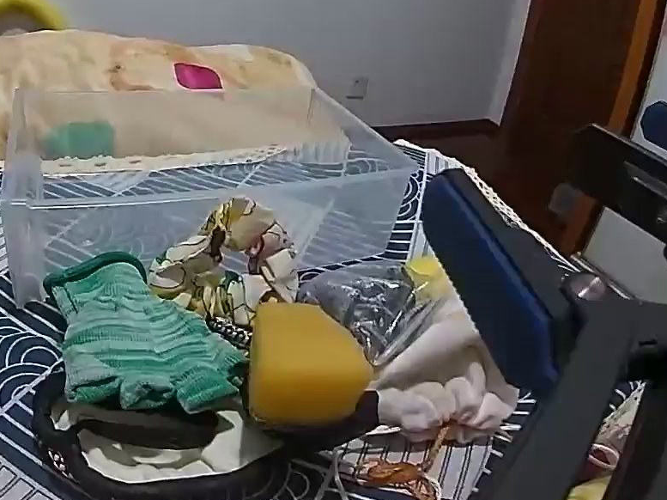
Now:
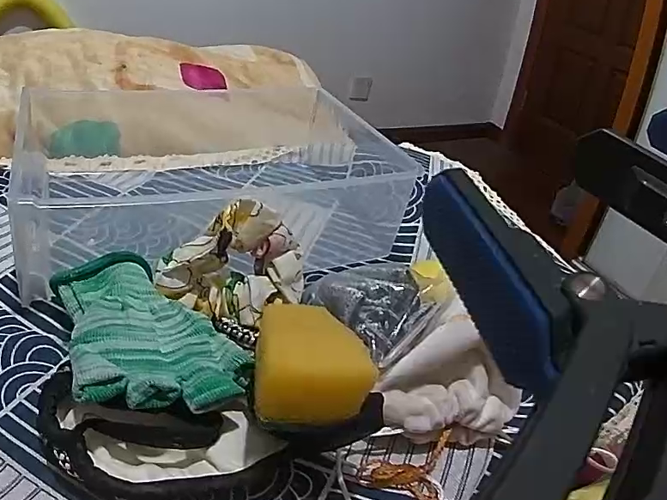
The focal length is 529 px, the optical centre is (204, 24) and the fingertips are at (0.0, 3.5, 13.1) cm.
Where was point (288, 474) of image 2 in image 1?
[285, 474]
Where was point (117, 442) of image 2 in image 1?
[111, 442]
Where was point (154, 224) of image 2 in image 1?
[149, 224]
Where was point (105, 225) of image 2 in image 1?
[100, 226]
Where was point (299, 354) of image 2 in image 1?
[293, 353]
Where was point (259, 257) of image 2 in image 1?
[253, 256]
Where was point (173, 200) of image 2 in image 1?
[168, 200]
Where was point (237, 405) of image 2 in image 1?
[231, 405]
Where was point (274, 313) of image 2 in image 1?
[268, 311]
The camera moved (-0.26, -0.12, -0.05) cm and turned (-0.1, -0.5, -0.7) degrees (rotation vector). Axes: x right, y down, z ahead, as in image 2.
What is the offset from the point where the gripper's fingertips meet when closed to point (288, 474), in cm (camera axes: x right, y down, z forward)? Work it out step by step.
In image 1: (285, 474)
Lens distortion: too large to triangulate
Depth by eye ≈ 16.7 cm
Right of the camera ≈ 3.7 cm
Down from the camera ≈ 19.8 cm
Offset = (right, down, depth) − fingertips = (3.7, 19.8, 16.7) − (0.0, 3.5, 13.1) = (3.7, 16.3, 3.6) cm
Would closing now pinch that exact spot? no
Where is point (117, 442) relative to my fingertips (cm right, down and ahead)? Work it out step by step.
In image 1: (111, 442)
Lens distortion: too large to triangulate
Depth by eye ≈ 16.5 cm
Right of the camera ≈ -3.6 cm
Down from the camera ≈ 17.2 cm
Offset = (right, down, depth) − fingertips = (-3.6, 17.2, 16.5) − (0.0, 3.5, 13.1) = (-3.6, 13.7, 3.4) cm
Would closing now pinch that exact spot? no
